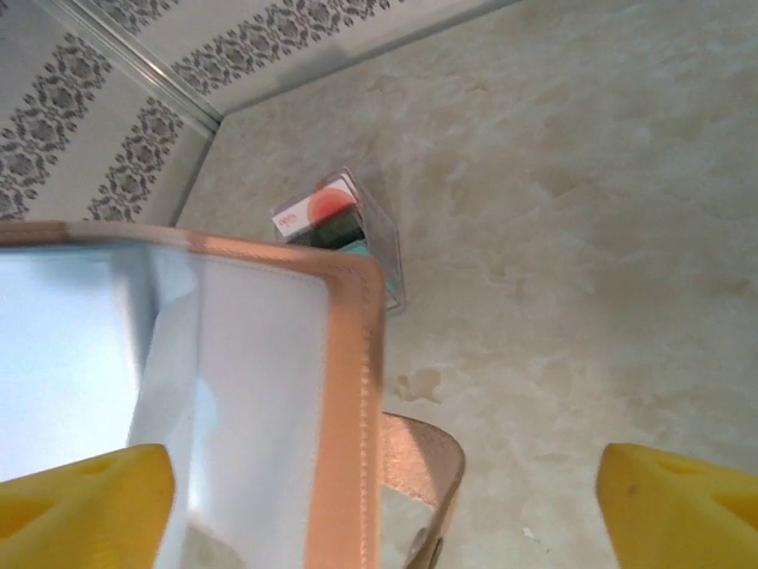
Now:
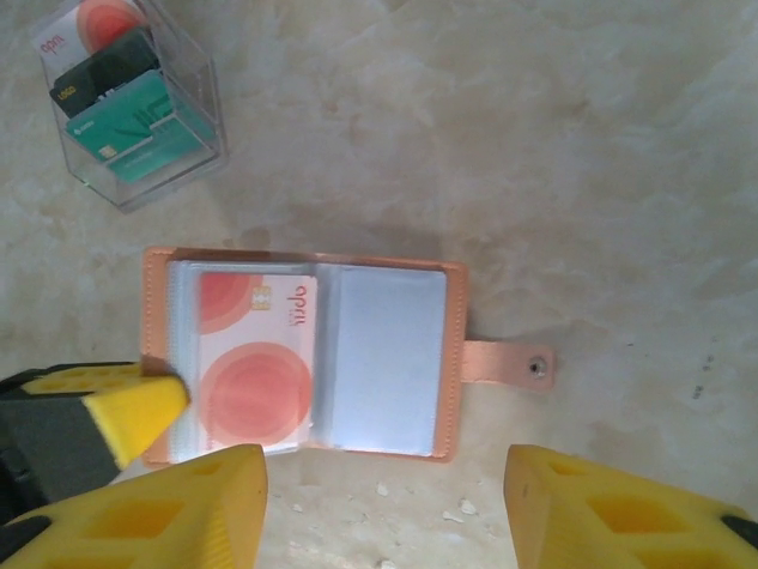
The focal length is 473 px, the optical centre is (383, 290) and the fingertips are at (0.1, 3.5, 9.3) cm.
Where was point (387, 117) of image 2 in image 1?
[550, 284]
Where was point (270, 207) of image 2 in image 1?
[442, 352]
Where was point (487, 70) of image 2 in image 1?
[645, 249]
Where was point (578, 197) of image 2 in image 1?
[746, 367]
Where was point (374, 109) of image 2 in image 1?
[538, 276]
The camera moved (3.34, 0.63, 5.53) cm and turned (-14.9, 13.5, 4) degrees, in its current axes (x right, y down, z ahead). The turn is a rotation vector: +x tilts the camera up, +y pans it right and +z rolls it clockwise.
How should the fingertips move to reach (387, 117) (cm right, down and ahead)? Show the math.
Same point in image 1: (550, 284)
Lens distortion: small
With the camera's turn undone = (550, 284) rotated by (14.9, -13.5, -4) degrees = (431, 153)
Disparity in x = 431 - 387 = 44 px
Pixels from centre = 431 - 383 = 48 px
Depth = (focal length · move right - pixels from centre · move ahead) / disparity = (473 · 3.34 - 48 · 5.53) / 44 = (1579.82 - 265.44) / 44 = 1314.38 / 44 = 29.9 cm
Right of the camera = (x - centre x) · depth / focal length = (387 - 383) · 29.9 / 473 = 0.3 cm
Down from the camera = (y - centre y) · depth / focal length = (117 - 290) · 29.9 / 473 = -10.9 cm
Offset = (right, down, depth) - fingertips = (0.3, -10.9, 29.9) - (0.1, 3.5, 9.3) = (0.2, -14.4, 20.6) cm
Would closing now pinch that exact spot? no
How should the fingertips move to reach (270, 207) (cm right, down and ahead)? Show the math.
Same point in image 1: (442, 352)
Lens distortion: small
With the camera's turn undone = (442, 352) rotated by (14.9, -13.5, -4) degrees = (329, 227)
Disparity in x = 329 - 270 = 59 px
Pixels from centre = 329 - 383 = -54 px
Depth = (focal length · move right - pixels from centre · move ahead) / disparity = (473 · 3.34 - (-54) · 5.53) / 59 = (1579.82 - (-298.62)) / 59 = 1878.44 / 59 = 31.8 cm
Right of the camera = (x - centre x) · depth / focal length = (270 - 383) · 31.8 / 473 = -7.6 cm
Down from the camera = (y - centre y) · depth / focal length = (207 - 290) · 31.8 / 473 = -5.6 cm
Offset = (right, down, depth) - fingertips = (-7.6, -5.6, 31.8) - (0.1, 3.5, 9.3) = (-7.7, -9.1, 22.5) cm
Would closing now pinch that exact spot? no
